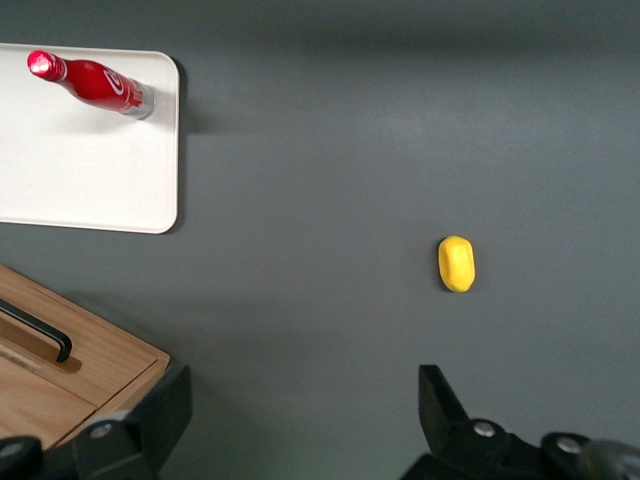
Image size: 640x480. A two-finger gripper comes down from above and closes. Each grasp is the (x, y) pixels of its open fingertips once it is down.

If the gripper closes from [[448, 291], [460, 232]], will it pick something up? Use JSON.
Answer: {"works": true}

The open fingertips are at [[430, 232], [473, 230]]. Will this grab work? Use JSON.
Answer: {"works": false, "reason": "slips"}

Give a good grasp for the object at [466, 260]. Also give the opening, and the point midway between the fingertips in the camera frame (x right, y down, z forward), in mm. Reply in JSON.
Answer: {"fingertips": [[432, 264], [475, 259]], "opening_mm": 64, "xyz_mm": [192, 32, 571]}

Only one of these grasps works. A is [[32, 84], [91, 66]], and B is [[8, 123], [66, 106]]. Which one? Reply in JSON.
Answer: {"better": "A", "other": "misses"}

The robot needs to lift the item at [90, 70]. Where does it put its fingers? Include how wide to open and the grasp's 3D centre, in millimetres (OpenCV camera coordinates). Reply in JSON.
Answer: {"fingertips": [[69, 42], [72, 103]], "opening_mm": 64, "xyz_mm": [-279, -185, 420]}

